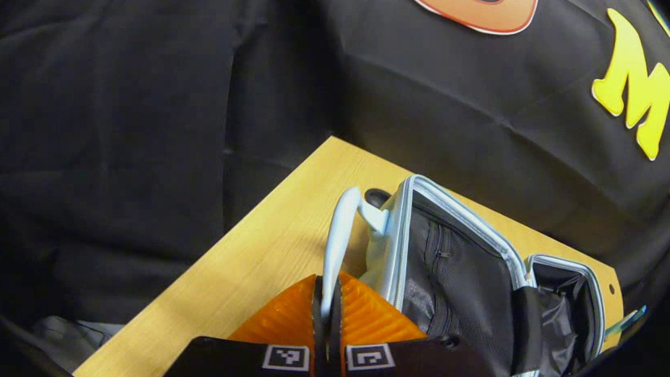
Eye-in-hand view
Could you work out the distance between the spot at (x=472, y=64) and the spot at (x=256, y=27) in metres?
0.388 meters
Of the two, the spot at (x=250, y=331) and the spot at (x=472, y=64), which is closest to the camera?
The spot at (x=250, y=331)
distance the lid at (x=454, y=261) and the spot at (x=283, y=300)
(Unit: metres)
0.204 meters
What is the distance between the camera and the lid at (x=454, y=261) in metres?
0.245 meters
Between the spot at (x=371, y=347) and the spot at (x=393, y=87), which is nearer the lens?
The spot at (x=371, y=347)
